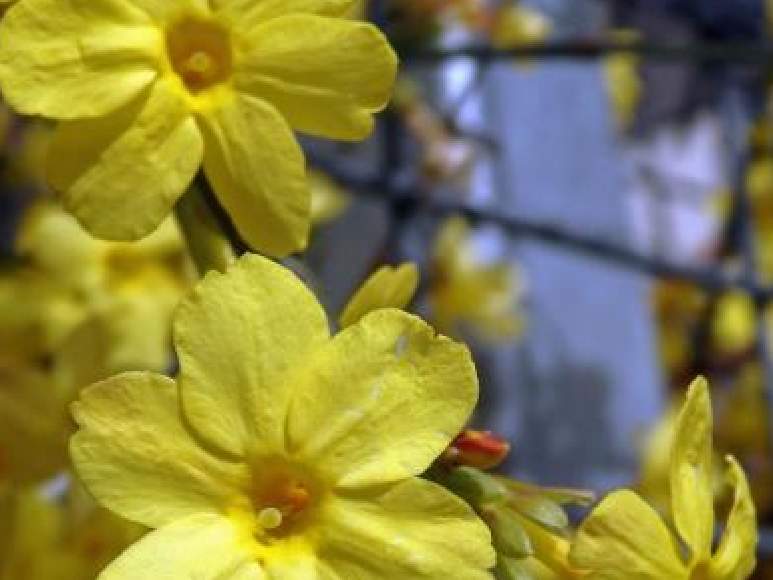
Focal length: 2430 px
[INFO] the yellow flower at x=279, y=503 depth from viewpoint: 14 centimetres
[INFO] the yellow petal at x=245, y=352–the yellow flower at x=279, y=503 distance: 1 centimetre
